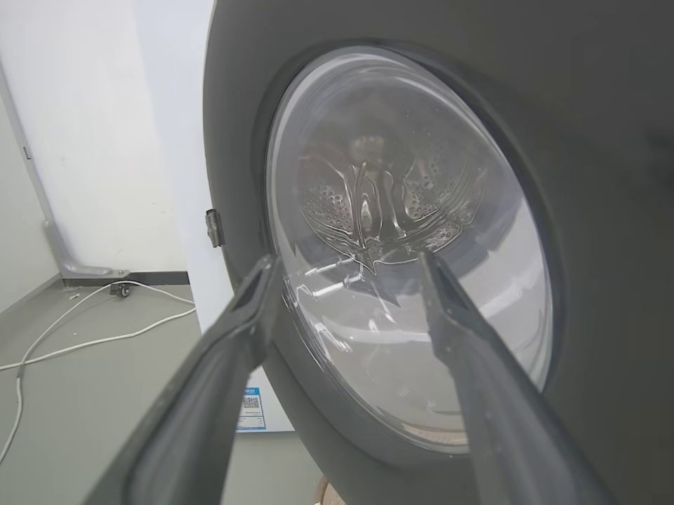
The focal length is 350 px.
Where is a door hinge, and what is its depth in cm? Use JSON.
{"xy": [217, 239], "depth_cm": 43.3}
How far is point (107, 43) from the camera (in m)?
0.87
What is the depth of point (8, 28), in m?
0.83
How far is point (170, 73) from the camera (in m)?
0.38
